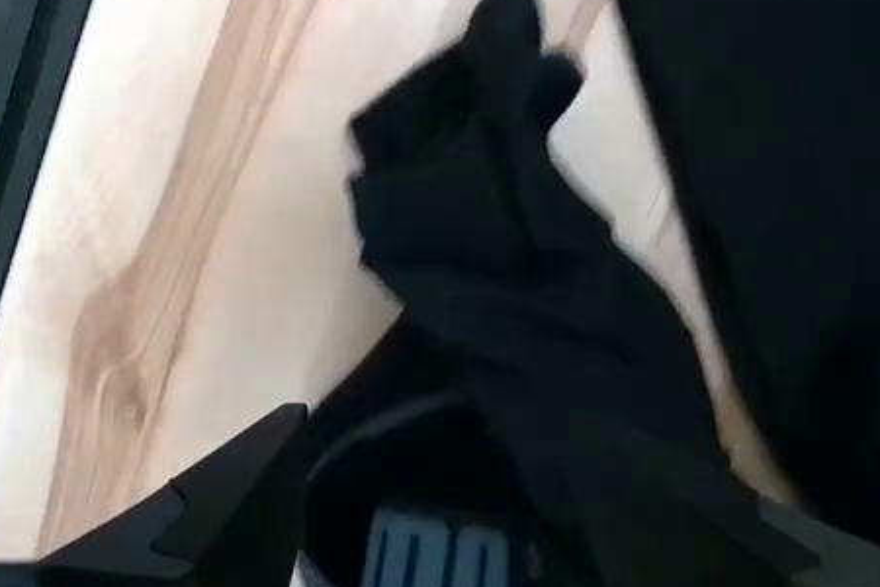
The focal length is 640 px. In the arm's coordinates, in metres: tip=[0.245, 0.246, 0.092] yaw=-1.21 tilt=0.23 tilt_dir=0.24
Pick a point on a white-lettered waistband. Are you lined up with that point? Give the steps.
White-lettered waistband: at (439, 578)
Spot straight below the gripper: (414, 360)
Offset right in the image ≈ 0.003 m
Offset up in the image ≈ -0.043 m
Image right, in the arm's axes = (cos(yaw), sin(yaw)) = (cos(-1.21), sin(-1.21)) = (0.353, -0.936)
Image up, in the arm's axes = (-sin(yaw), cos(yaw)) = (0.936, 0.353)
Move = offset right × image right + offset up × image up = 0.003 × (0.353, -0.936) + (-0.043) × (0.936, 0.353) = (-0.039, -0.018) m
Goal = tip + move = (0.245, 0.246) + (-0.039, -0.018) = (0.206, 0.228) m
Length of the move = √((-0.039)² + (-0.018)²) = 0.043 m
Lined up (within 0.02 m)? 0.043 ≥ 0.02, so no
